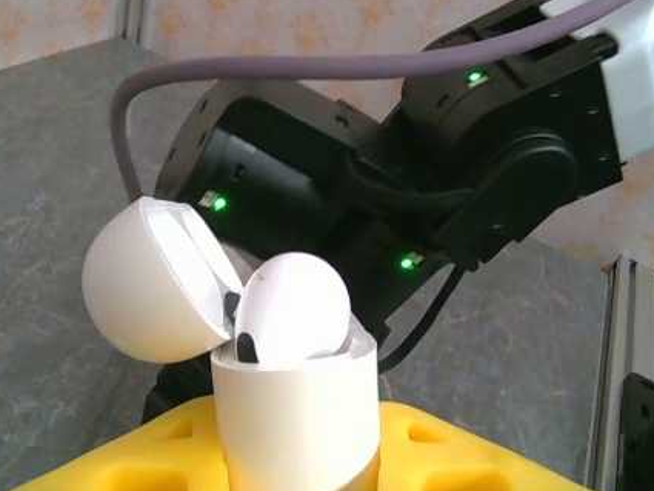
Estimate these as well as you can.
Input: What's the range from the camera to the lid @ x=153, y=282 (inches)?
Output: 2.7 in
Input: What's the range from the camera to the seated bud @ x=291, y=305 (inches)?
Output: 2.9 in
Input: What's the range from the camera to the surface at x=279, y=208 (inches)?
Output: 8.9 in
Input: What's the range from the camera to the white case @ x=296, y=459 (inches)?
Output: 2.7 in
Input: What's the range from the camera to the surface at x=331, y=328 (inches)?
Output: 2.9 in
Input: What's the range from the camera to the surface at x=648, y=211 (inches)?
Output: 27.3 in
